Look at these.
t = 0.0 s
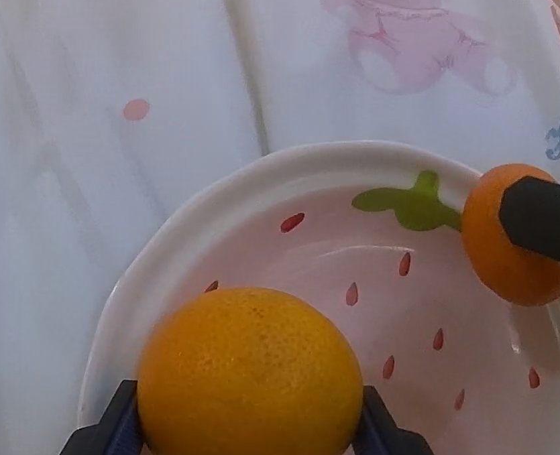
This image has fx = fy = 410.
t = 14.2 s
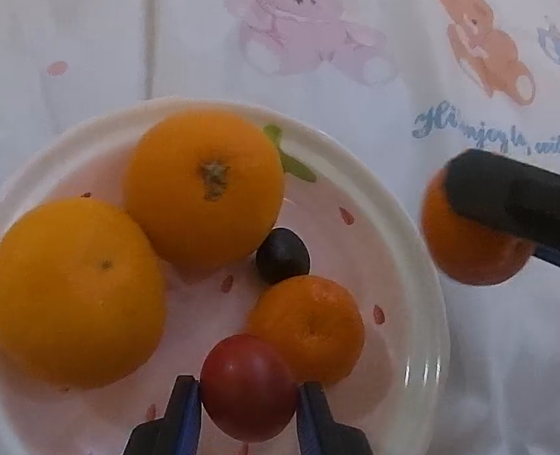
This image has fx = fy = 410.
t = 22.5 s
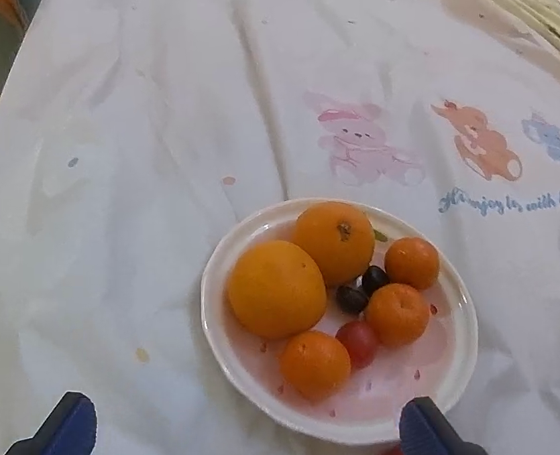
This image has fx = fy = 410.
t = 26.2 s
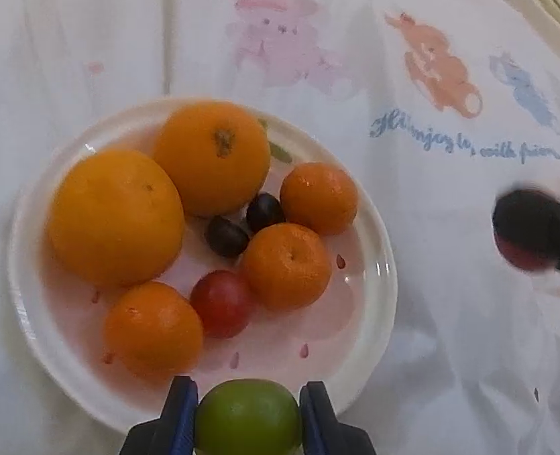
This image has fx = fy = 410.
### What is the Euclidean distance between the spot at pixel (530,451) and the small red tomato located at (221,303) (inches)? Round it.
about 9 inches

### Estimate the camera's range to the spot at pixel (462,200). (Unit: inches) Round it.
about 12 inches

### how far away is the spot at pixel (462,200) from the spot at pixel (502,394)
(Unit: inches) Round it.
about 6 inches

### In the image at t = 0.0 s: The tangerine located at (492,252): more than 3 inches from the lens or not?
yes

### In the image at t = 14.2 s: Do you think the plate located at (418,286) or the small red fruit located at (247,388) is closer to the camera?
the small red fruit

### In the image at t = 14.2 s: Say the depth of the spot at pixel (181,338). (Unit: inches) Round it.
about 6 inches

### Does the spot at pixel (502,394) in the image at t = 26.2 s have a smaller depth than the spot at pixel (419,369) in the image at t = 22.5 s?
yes

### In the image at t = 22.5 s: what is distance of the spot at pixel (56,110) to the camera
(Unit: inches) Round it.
about 13 inches

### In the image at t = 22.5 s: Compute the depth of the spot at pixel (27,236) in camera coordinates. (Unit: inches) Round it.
about 11 inches

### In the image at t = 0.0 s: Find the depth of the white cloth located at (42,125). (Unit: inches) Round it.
about 6 inches

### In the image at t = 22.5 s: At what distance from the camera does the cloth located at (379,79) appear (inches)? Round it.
about 20 inches

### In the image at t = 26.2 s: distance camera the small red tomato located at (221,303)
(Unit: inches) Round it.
about 7 inches

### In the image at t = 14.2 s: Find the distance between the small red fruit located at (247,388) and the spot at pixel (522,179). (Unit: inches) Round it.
about 4 inches

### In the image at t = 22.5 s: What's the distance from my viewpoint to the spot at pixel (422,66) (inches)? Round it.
about 22 inches

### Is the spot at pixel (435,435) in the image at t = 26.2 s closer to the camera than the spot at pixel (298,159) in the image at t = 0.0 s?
no

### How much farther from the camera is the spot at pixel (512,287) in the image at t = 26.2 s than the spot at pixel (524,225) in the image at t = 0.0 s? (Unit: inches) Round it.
7 inches

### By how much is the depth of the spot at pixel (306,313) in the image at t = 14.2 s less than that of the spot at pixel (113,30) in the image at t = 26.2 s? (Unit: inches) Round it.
4 inches

